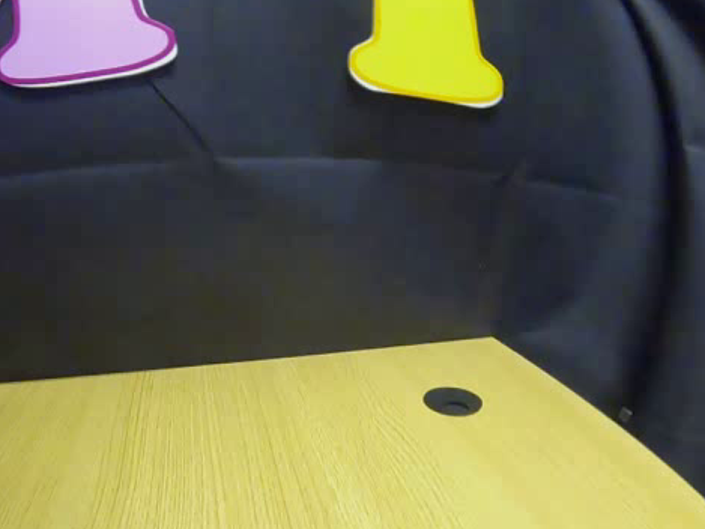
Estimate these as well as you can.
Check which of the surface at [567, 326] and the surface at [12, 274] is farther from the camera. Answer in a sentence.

As for the surface at [567, 326] and the surface at [12, 274], the farther away is the surface at [567, 326].

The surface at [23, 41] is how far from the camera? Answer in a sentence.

The distance between the lens and the surface at [23, 41] is 0.302 m.

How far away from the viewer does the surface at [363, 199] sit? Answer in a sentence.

The image puts the surface at [363, 199] at a depth of 0.467 m.

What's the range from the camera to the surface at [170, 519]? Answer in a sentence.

The surface at [170, 519] sits 0.250 m from the camera.

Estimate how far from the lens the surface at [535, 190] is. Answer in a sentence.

The distance from the camera to the surface at [535, 190] is 0.523 m.

